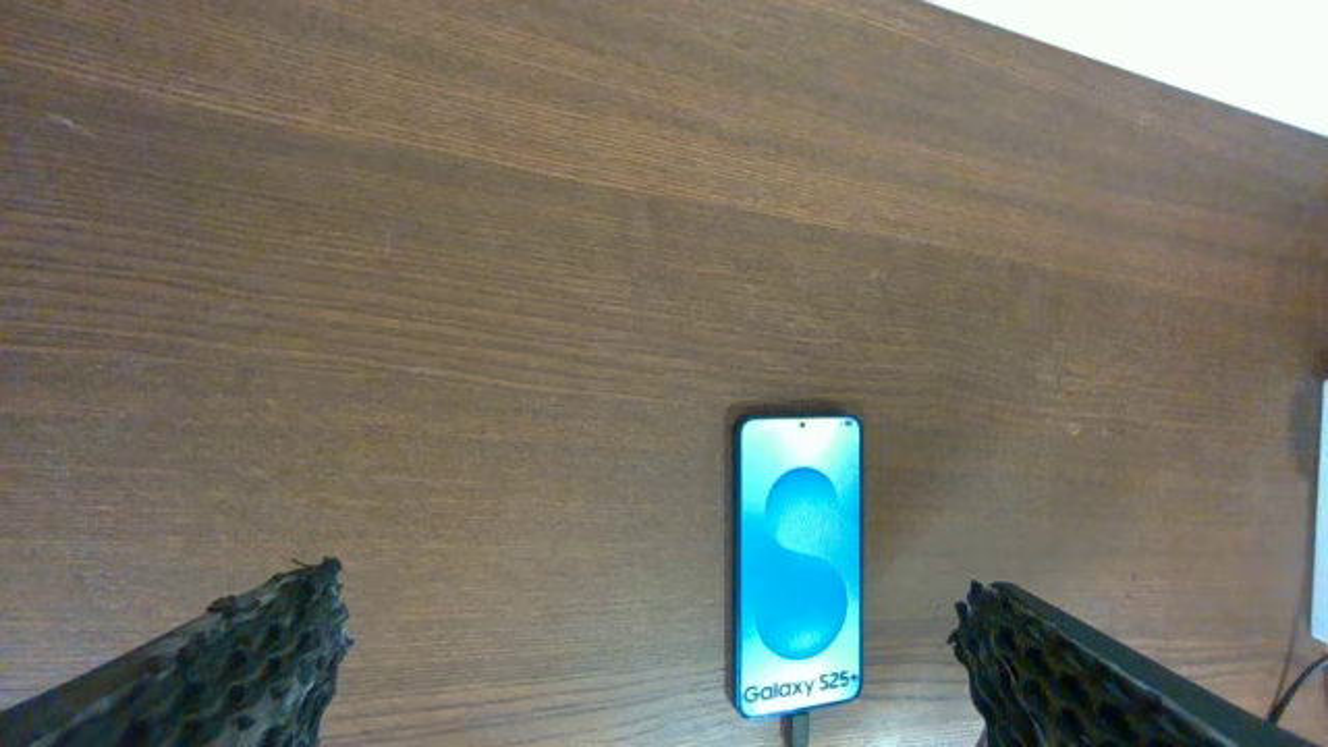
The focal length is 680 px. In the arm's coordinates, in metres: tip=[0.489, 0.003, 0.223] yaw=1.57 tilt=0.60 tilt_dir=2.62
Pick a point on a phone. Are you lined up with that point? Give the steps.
Phone: at (799, 449)
Where the gripper would land, going straight down: (498, 471)
Gap right in the image ~ 0.156 m
Gap up in the image ~ 0.010 m
Image right, in the arm's axes = (cos(yaw), sin(yaw)) = (cos(1.57), sin(1.57)) = (0.001, 1.000)
Image up, in the arm's axes = (-sin(yaw), cos(yaw)) = (-1.000, 0.001)
Move = gap right * image right + gap up * image up = 0.156 * (0.001, 1.000) + 0.010 * (-1.000, 0.001) = (-0.010, 0.156) m
New position = tip + move = (0.489, 0.003) + (-0.010, 0.156) = (0.479, 0.159) m
Length of the move = sqrt((-0.010)**2 + 0.156**2) = 0.156 m
Lined up (within 0.02 m)? 0.156 >= 0.02, so no
